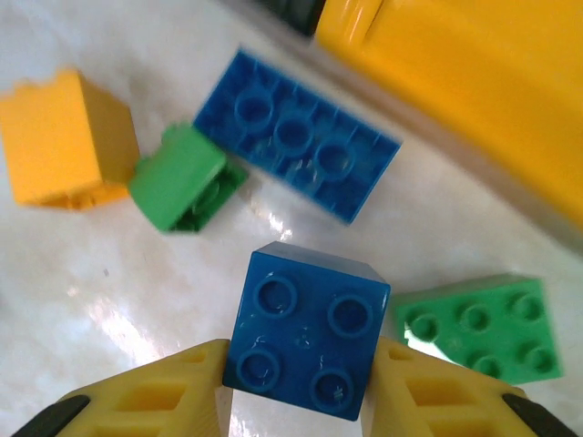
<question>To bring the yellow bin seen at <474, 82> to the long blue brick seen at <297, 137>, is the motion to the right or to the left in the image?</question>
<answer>left</answer>
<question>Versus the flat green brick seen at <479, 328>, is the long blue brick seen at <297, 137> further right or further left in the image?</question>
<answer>left</answer>
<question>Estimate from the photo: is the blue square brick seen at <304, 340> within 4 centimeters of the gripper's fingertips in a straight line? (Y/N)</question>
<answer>Y</answer>
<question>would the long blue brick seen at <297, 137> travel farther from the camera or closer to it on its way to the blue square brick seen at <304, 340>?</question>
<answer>closer</answer>
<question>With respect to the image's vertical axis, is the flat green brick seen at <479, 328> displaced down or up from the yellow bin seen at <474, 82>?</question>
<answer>down</answer>
